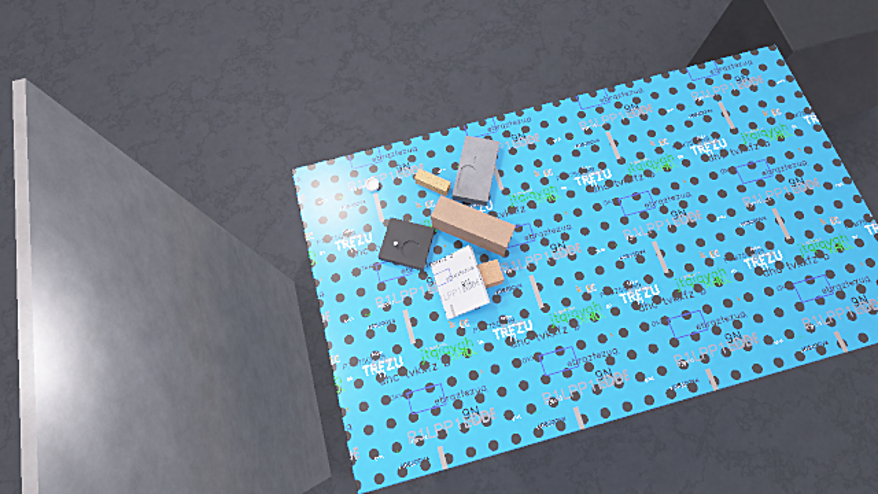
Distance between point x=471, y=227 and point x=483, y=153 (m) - 0.214 m
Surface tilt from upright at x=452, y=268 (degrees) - 57 deg
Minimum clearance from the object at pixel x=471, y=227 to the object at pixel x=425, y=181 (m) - 0.029 m
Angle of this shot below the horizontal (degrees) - 73 deg
